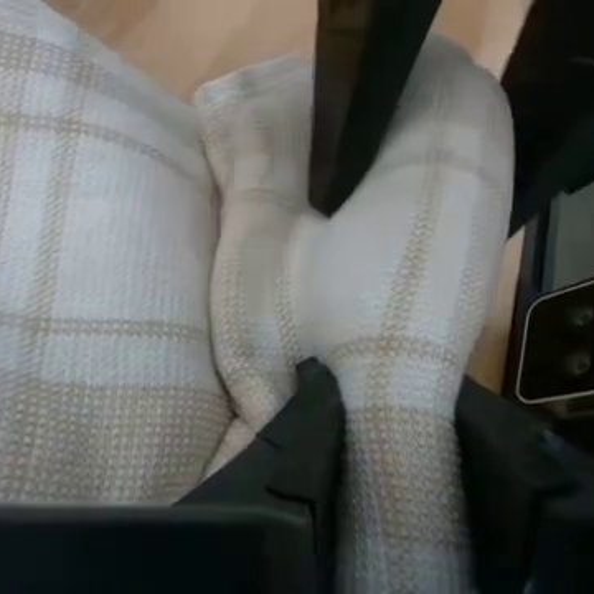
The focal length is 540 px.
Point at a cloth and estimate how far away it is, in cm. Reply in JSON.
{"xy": [357, 289], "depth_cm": 9.8}
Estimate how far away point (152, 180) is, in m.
0.129
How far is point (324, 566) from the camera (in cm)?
7.1
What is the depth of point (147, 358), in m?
0.113
